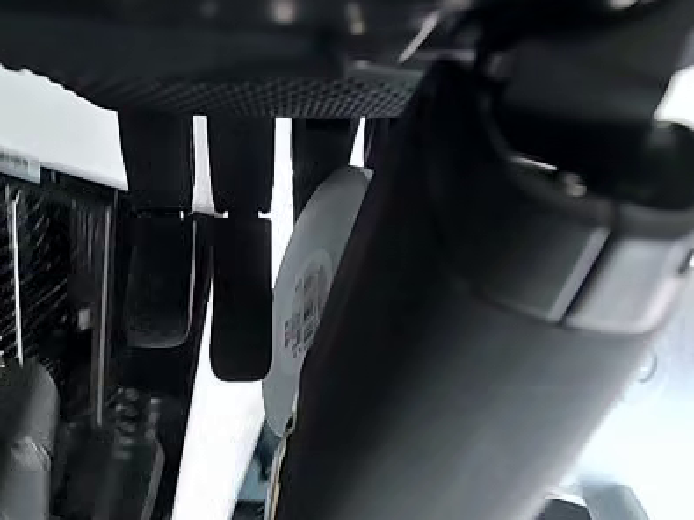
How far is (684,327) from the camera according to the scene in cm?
13.1

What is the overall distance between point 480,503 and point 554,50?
5.0 cm

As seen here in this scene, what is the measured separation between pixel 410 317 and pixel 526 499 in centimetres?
3.0

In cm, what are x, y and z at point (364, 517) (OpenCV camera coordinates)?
(0.2, 3.3, 6.6)

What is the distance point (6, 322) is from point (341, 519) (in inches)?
24.11

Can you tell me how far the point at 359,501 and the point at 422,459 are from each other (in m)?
0.011

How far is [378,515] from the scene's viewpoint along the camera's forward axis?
66 mm

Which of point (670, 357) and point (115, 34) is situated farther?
point (670, 357)

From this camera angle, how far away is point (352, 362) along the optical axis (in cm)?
6.1

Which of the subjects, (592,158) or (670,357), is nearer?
(592,158)

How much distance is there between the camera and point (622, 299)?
5.1 centimetres

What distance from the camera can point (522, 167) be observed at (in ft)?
0.159

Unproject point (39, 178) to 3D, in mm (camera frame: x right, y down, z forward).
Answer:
(-288, -77, 466)

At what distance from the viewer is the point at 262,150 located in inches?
5.16

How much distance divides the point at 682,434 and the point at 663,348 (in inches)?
0.77

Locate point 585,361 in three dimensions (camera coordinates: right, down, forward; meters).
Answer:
(0.023, 0.010, 0.053)

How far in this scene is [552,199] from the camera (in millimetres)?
47

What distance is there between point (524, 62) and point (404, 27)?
0.011 m

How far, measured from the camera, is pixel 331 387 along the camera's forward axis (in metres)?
0.064

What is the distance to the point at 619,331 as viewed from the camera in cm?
5.2

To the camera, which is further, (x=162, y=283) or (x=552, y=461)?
(x=162, y=283)
